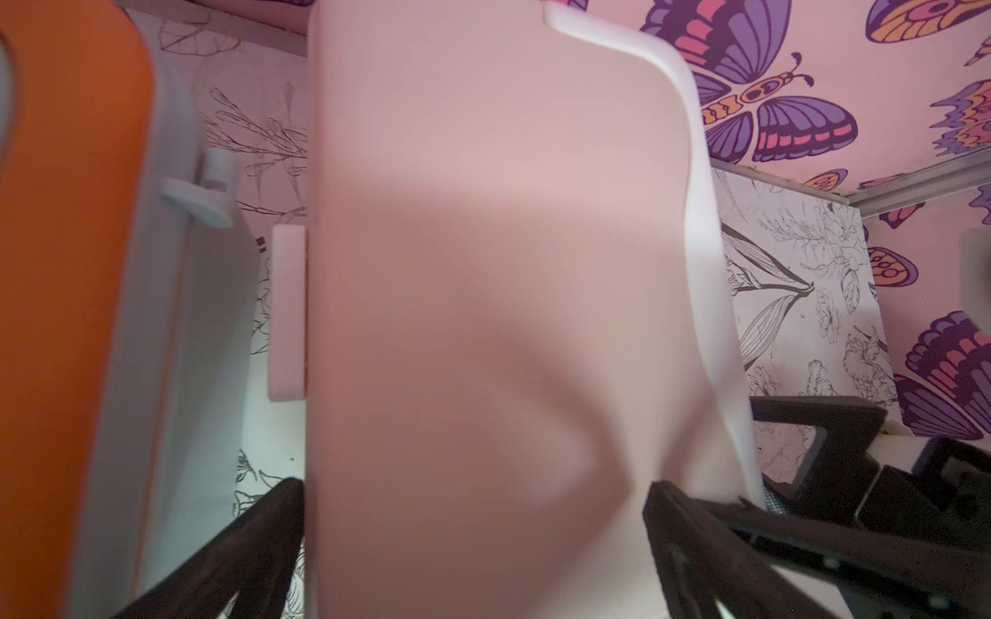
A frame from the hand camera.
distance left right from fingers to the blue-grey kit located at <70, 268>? Maybe 0.080 m to the left.
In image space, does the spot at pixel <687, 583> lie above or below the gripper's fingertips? The spot at pixel <687, 583> appears below the gripper's fingertips in the camera image.
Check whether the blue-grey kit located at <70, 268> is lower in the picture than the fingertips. No.
